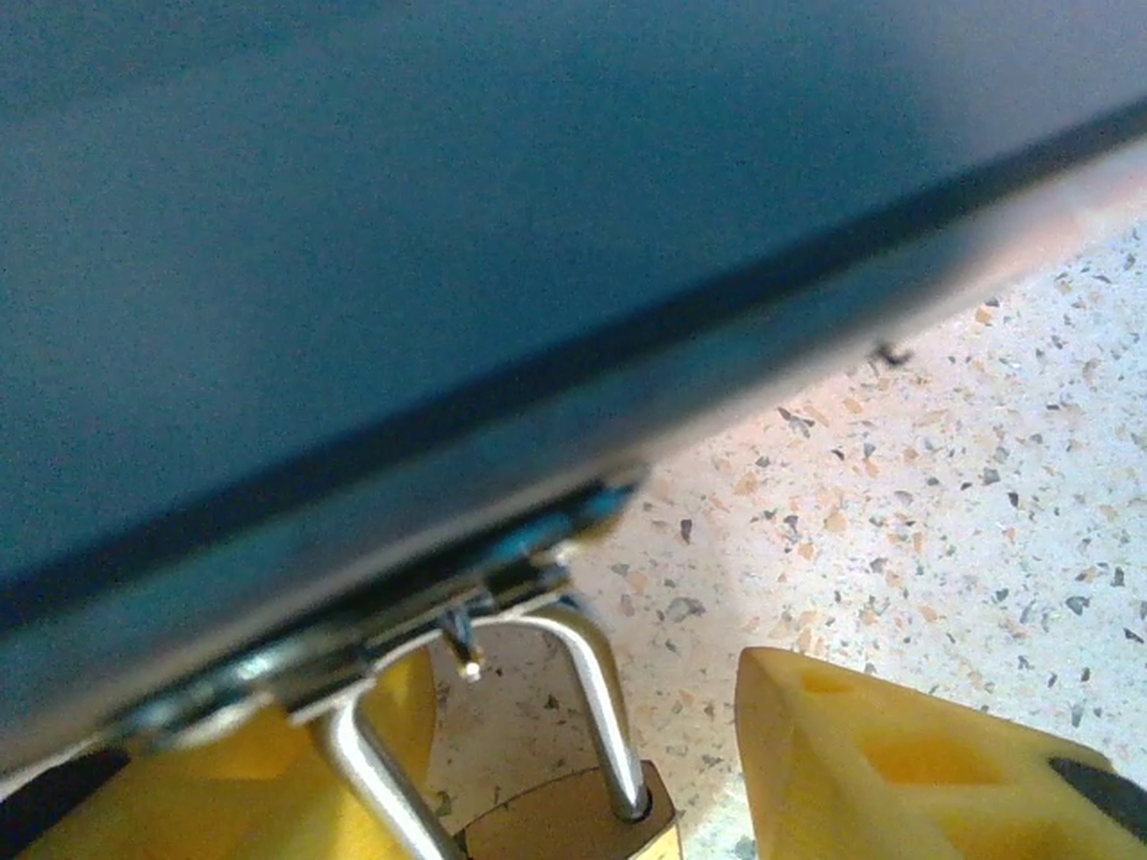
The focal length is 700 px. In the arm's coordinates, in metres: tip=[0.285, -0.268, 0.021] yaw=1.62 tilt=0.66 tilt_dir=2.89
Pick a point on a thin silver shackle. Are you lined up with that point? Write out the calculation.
Thin silver shackle: at (606, 713)
Spot straight below the gripper: (582, 685)
Error right in the picture: about -0.006 m, ignoring height (the point only appears right of the landing spot because of the viewpoint)
Error up in the picture: about 0.004 m
Picture right, in the arm's axes = (cos(yaw), sin(yaw)) = (cos(1.62), sin(1.62)) = (-0.049, 0.999)
Picture up, in the arm's axes = (-sin(yaw), cos(yaw)) = (-0.999, -0.049)
Move = error right * picture right + error up * picture up = -0.006 * (-0.049, 0.999) + 0.004 * (-0.999, -0.049) = (-0.004, -0.006) m
New position = tip + move = (0.285, -0.268) + (-0.004, -0.006) = (0.281, -0.274) m
Length of the move = sqrt((-0.004)^2 + (-0.006)^2) = 0.007 m
Lined up (within 0.02 m)? 0.007 < 0.02, so yes
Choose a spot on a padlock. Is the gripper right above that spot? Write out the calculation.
Padlock: at (560, 821)
Spot straight below the gripper: (582, 685)
Error right in the picture: about -0.006 m
Error up in the picture: about -0.013 m
Picture right, in the arm's axes = (cos(yaw), sin(yaw)) = (cos(1.62), sin(1.62)) = (-0.049, 0.999)
Picture up, in the arm's axes = (-sin(yaw), cos(yaw)) = (-0.999, -0.049)
Move = error right * picture right + error up * picture up = -0.006 * (-0.049, 0.999) + (-0.013) * (-0.999, -0.049) = (0.013, -0.005) m
New position = tip + move = (0.285, -0.268) + (0.013, -0.005) = (0.298, -0.273) m
Length of the move = sqrt(0.013^2 + (-0.005)^2) = 0.014 m
Lined up (within 0.02 m)? 0.014 < 0.02, so yes
